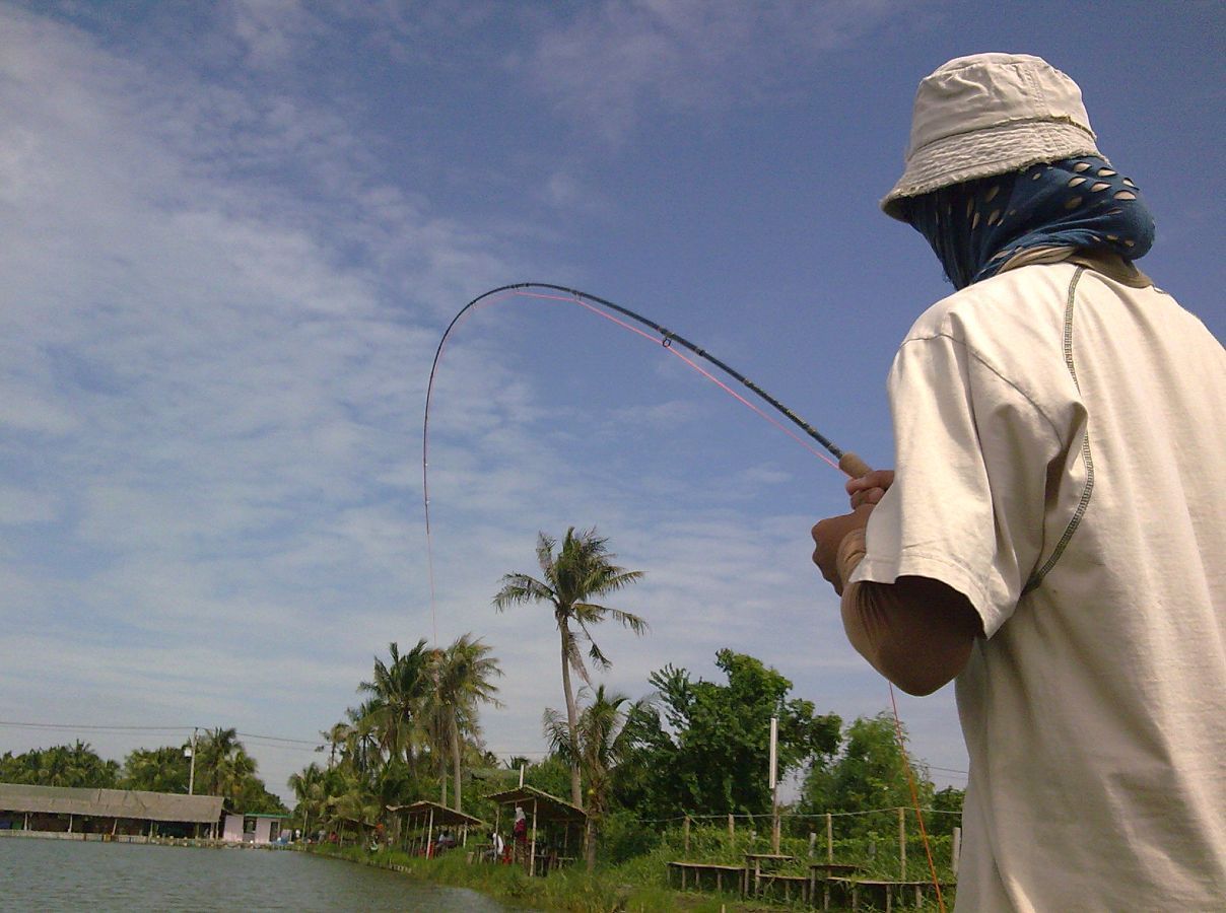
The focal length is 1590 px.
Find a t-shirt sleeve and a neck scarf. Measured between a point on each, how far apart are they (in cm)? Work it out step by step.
T-shirt sleeve: at (962, 479), depth ≈ 163.1 cm
Neck scarf: at (1031, 217), depth ≈ 190.6 cm
Offset in the image plane ≈ 34.2 cm
Depth offset = 190.6 − 163.1 = 27.5 cm
Distance = √(offset in the image plane² + depth offset²) = √(34.2² + 27.5²) = 43.9 cm
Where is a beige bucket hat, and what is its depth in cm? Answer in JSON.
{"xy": [990, 123], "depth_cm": 193.1}
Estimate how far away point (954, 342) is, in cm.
170.4
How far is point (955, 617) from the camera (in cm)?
163.9
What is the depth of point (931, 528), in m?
1.60
